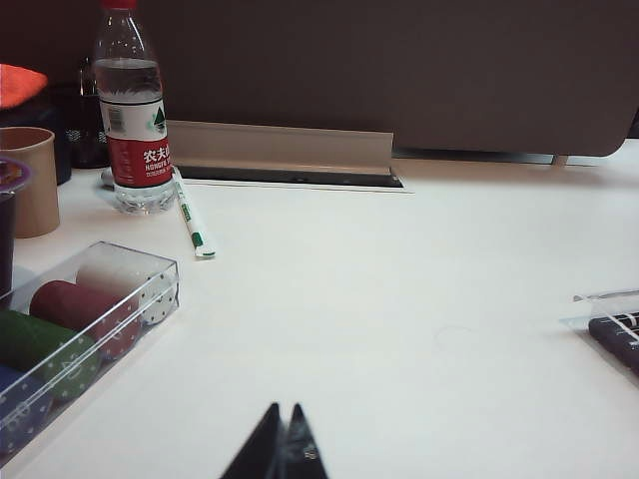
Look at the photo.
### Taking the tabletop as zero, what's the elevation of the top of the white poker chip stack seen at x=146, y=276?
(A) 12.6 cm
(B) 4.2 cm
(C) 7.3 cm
(B) 4.2 cm

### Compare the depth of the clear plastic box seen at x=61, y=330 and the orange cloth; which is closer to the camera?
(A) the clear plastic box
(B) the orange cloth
(A) the clear plastic box

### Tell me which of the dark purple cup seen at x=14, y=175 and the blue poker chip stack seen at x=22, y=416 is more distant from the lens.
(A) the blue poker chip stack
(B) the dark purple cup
(B) the dark purple cup

